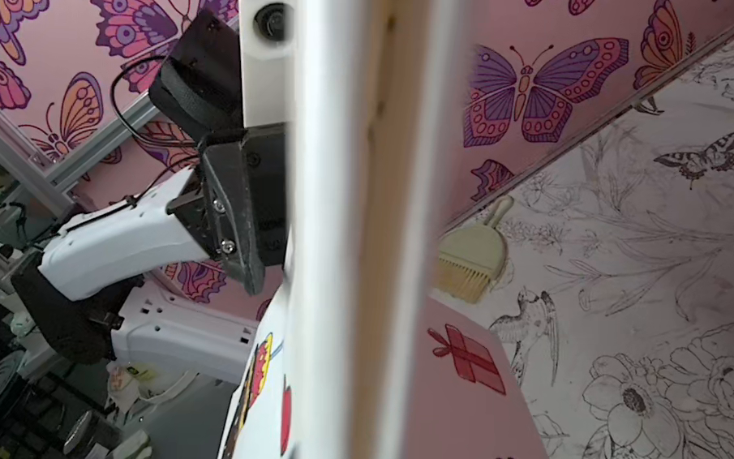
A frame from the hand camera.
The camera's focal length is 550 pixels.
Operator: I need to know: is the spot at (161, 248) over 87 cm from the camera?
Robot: Nope
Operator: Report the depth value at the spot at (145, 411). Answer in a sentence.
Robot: The estimated depth of the spot at (145, 411) from the camera is 95.1 cm.
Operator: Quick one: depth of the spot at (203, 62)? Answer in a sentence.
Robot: The spot at (203, 62) is at a depth of 31.8 cm.
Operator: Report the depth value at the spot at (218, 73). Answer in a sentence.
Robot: Looking through the camera, the spot at (218, 73) is about 32.1 cm away.
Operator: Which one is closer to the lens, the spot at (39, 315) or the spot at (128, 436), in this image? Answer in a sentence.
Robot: Comparing the spot at (39, 315) with the spot at (128, 436), the nearer to the camera is the spot at (39, 315).
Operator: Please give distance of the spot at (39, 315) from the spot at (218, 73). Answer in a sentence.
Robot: distance from the spot at (39, 315) to the spot at (218, 73) is roughly 31.1 cm
